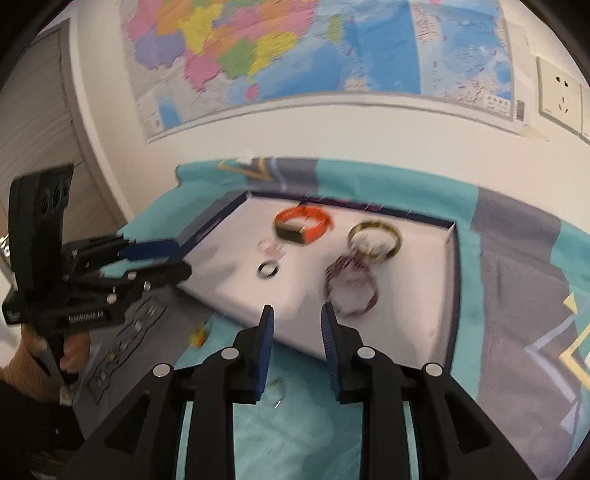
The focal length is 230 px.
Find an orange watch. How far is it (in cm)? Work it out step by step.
Location: (304, 235)
Endpoints: (275, 232), (330, 217)
Size in the image = sqrt((330 - 275)^2 + (232 - 217)^2) = 57 px
Physical size: about 6.8 cm
Depth = focal length * physical size / size in the image = 230 * 6.8 / 57 = 27.4 cm
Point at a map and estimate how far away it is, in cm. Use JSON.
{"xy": [220, 74], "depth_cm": 31.2}
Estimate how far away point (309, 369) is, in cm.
16.1
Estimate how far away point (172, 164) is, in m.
0.59
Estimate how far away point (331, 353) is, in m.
0.09
